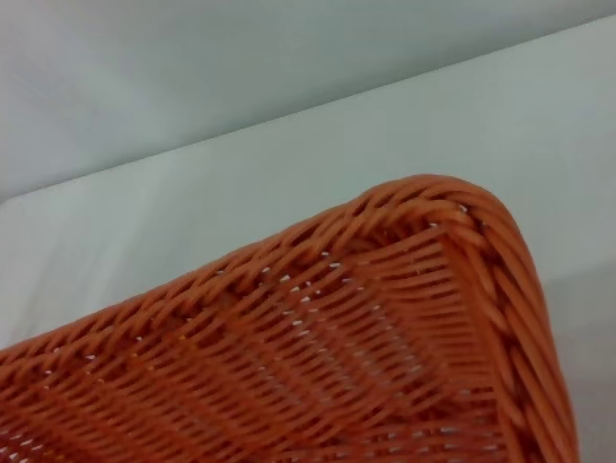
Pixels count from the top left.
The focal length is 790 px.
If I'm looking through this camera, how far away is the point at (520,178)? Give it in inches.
The camera is 16.0 in from the point at (520,178).
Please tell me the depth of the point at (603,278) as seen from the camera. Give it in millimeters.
It's 344 mm away.
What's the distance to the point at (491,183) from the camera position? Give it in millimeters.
I'd estimate 418 mm.
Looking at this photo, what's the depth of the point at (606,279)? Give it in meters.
Roughly 0.343 m from the viewpoint.
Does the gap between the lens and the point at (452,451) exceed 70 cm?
no
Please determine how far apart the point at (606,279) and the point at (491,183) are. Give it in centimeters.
Roughly 9.4 cm.
